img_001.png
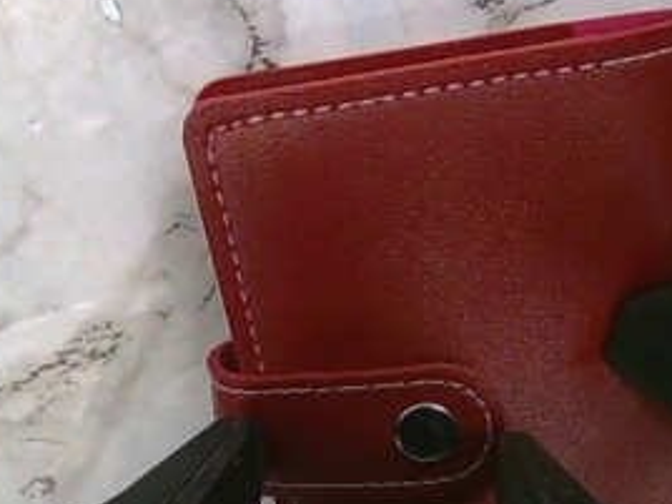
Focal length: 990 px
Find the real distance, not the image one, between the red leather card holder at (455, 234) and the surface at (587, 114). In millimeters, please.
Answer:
25
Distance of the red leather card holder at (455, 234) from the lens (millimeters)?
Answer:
139
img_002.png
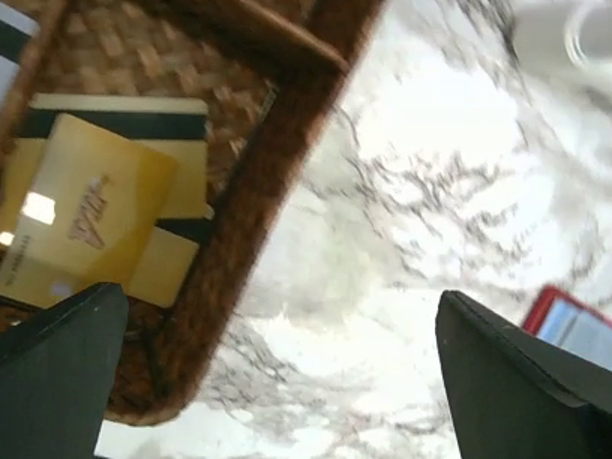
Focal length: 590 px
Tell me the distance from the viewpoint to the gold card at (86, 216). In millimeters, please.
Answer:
256
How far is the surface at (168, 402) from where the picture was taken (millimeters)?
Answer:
216
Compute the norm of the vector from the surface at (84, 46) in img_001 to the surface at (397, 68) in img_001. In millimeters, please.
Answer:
48
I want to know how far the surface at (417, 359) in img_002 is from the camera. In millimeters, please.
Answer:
350
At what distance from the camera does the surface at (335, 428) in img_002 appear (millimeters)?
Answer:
343
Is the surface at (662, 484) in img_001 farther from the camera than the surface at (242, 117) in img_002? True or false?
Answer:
False
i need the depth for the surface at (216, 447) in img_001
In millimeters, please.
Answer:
129
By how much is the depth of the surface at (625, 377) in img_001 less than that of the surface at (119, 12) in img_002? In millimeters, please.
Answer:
100
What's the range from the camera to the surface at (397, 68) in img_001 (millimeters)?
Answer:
135
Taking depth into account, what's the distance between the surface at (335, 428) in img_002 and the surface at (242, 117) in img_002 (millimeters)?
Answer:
187
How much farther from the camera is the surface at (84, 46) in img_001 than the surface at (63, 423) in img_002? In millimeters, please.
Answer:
39
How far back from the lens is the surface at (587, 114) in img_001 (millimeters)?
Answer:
134
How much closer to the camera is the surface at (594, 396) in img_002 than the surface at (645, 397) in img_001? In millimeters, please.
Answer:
65
